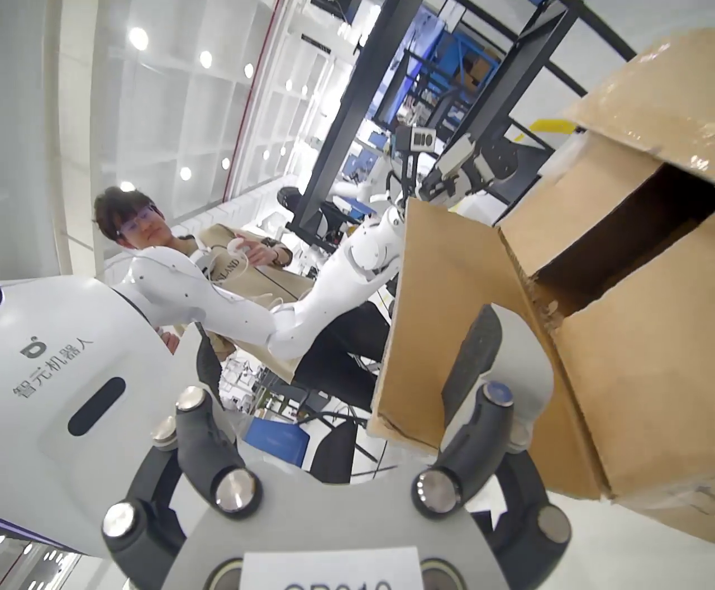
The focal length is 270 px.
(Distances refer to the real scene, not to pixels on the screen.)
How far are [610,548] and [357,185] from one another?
5.073ft

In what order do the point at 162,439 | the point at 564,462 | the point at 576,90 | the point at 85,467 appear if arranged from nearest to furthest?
the point at 162,439, the point at 564,462, the point at 85,467, the point at 576,90

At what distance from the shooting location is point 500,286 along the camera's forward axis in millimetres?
224

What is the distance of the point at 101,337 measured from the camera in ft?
1.018

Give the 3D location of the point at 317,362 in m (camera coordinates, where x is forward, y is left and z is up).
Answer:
(0.853, 0.099, -0.227)

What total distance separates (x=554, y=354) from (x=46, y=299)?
0.511 metres

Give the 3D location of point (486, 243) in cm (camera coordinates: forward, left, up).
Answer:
(27.2, -14.1, 4.7)

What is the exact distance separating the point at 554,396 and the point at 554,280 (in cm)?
13.4

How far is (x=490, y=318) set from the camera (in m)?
0.091

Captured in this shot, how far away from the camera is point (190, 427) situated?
70mm

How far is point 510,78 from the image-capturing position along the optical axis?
600 millimetres

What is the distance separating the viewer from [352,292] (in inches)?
21.17

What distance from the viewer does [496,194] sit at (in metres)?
1.387

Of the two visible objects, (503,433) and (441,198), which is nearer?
(503,433)

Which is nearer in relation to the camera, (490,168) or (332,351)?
(490,168)

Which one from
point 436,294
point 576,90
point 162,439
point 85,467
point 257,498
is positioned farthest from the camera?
point 576,90

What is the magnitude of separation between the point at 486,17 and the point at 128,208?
1130mm

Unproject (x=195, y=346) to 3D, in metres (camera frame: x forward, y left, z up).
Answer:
(0.098, 0.055, -0.020)

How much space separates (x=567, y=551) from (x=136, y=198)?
1143 millimetres

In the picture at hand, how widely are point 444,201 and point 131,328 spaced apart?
1.451 feet

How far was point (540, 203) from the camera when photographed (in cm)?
26.3

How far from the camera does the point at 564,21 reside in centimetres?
47.3

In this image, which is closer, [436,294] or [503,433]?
[503,433]
